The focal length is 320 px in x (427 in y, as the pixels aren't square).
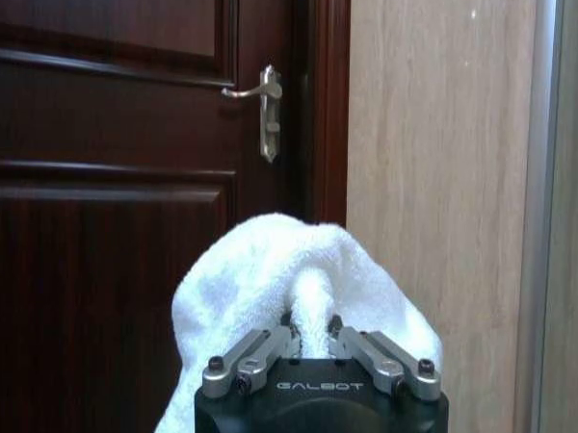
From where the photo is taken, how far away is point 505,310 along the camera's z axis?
2.484 ft

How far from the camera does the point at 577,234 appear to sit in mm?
819

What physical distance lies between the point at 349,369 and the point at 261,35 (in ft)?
2.042

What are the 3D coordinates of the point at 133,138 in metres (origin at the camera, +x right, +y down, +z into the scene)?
(-0.295, -0.112, 0.604)

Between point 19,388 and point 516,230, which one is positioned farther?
point 516,230

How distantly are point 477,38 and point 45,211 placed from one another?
36.14 inches

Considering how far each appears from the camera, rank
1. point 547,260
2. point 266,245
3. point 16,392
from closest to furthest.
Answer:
point 266,245, point 16,392, point 547,260

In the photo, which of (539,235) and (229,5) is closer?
(229,5)

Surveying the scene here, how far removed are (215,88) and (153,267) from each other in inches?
11.61

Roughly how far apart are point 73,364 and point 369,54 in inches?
28.50

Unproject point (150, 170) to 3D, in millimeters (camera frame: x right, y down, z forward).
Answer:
(-267, -67, 614)

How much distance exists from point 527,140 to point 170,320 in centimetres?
88.6

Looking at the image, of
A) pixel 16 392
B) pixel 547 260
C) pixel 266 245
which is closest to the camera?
pixel 266 245

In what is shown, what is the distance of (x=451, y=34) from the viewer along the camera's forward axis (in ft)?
2.229

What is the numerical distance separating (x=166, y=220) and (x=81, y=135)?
185 mm

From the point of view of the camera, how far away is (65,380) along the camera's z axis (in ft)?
1.957

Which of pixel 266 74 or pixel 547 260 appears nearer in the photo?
pixel 266 74

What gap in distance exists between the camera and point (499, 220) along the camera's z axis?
74.2cm

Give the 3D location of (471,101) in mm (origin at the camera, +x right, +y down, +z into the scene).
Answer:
(413, -195, 704)

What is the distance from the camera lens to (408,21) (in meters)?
0.647

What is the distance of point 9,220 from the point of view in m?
0.556

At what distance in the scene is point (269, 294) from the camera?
7.86 inches

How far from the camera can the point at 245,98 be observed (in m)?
0.656
